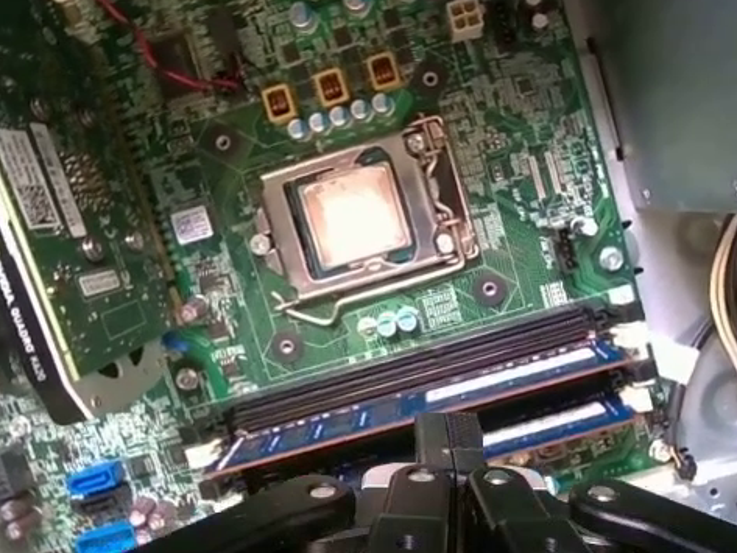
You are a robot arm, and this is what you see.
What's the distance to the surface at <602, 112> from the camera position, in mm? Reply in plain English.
From the viewpoint of this photo, the surface at <602, 112> is 212 mm away.

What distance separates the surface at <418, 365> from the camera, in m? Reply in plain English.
Seen from the camera, the surface at <418, 365> lies at a depth of 0.216 m.

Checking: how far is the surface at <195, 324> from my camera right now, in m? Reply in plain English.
From the lens, the surface at <195, 324> is about 0.226 m away.

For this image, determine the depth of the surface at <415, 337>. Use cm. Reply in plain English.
The z-distance from the camera to the surface at <415, 337> is 22.0 cm.

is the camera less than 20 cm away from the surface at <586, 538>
yes

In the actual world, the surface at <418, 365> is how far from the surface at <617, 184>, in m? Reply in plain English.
The 3D distance between the surface at <418, 365> and the surface at <617, 184> comes to 0.096 m.

